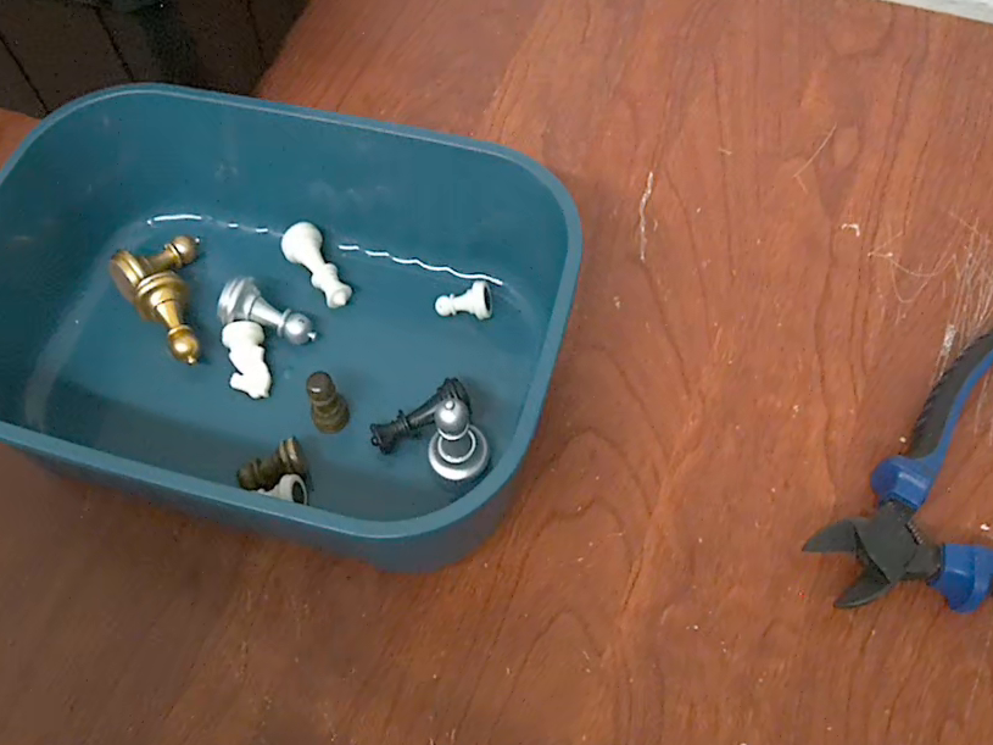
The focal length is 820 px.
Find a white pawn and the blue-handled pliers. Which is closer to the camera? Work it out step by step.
White pawn: at (300, 246), depth ≈ 37.5 cm
Blue-handled pliers: at (965, 571), depth ≈ 28.9 cm
Comparison: 28.9 < 37.5
Closer: blue-handled pliers
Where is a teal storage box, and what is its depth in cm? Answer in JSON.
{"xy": [39, 362], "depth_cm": 37.0}
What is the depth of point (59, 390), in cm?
36.7
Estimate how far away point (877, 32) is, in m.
0.442
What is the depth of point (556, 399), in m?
0.352
